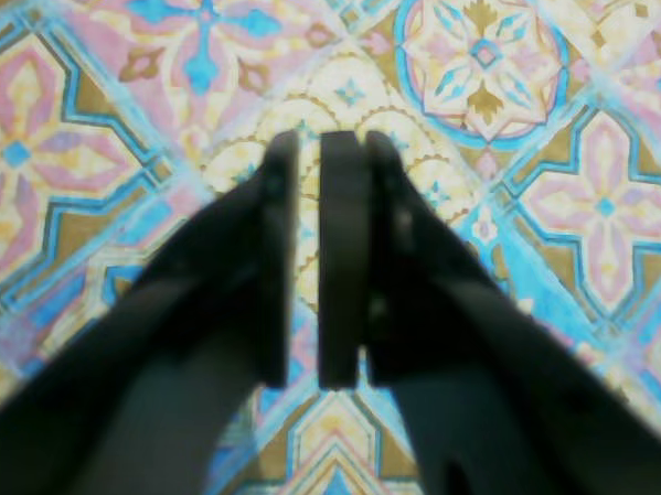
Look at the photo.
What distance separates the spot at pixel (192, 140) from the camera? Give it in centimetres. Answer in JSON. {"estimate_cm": 23.1}
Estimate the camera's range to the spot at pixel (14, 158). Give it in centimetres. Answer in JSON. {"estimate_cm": 21.5}
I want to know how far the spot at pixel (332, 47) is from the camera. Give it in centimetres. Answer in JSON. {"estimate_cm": 25.1}
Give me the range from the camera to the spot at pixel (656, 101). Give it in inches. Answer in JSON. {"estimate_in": 11.3}
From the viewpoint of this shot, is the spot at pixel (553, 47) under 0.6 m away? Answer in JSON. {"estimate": true}
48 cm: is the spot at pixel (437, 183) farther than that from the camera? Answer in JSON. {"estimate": false}
